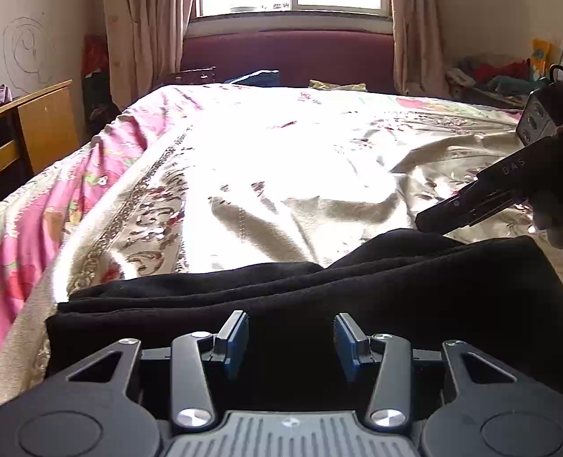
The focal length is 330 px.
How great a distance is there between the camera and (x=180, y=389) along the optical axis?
69 mm

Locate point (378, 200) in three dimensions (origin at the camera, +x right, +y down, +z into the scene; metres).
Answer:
(0.117, -0.035, 0.388)

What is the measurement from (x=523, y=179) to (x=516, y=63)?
6.421 feet

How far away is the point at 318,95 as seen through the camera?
39.72 inches

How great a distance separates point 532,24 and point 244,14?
1.85 m

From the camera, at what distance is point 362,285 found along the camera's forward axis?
197 mm

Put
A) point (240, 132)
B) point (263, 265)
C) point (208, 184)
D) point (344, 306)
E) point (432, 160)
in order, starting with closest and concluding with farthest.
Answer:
point (344, 306), point (263, 265), point (208, 184), point (432, 160), point (240, 132)

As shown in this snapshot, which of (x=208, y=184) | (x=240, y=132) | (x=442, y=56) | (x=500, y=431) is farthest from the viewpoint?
(x=442, y=56)

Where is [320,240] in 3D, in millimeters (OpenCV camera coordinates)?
(39, 12, 332)

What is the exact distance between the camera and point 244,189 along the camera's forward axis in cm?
42.8

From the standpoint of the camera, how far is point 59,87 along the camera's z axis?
3.340ft

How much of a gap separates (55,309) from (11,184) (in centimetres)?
93.9

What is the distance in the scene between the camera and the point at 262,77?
167.9 centimetres

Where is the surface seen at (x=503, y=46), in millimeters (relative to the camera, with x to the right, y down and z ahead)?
(1479, -1251, 1612)

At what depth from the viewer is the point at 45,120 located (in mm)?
963

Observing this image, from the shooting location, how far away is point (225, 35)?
1868 mm

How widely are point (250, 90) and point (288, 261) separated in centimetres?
96.9

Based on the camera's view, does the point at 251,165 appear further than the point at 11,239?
Yes

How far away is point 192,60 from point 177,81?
11.46 inches

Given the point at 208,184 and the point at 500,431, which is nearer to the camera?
the point at 500,431

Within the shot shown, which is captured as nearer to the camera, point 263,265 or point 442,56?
point 263,265

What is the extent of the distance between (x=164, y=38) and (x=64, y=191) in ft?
5.89

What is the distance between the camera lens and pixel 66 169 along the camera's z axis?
0.57 m
